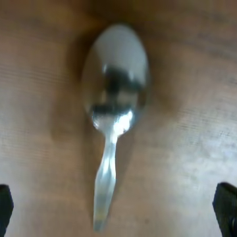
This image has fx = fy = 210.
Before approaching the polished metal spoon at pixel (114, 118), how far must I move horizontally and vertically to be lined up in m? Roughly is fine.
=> Right: 0.00 meters, up: 0.03 meters.
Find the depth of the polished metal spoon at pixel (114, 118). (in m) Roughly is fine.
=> 0.08 meters.
